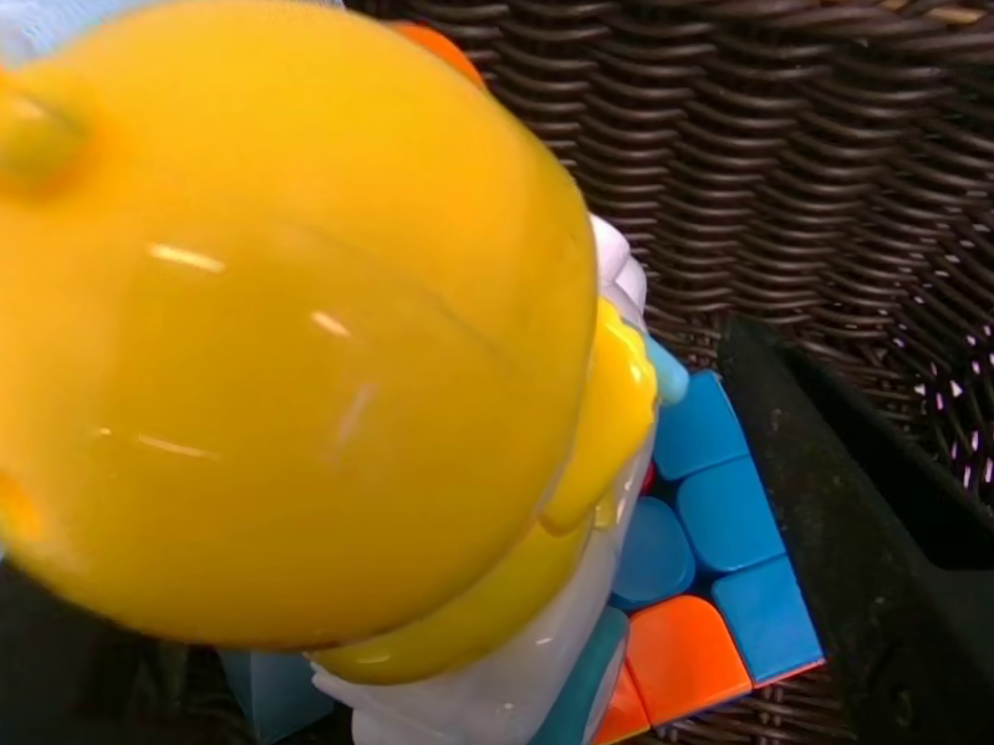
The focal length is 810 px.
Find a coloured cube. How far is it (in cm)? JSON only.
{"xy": [759, 600], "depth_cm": 14.1}
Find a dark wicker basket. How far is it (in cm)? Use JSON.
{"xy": [886, 146], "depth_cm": 16.3}
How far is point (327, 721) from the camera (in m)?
0.164
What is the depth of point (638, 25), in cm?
15.4
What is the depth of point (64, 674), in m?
0.066
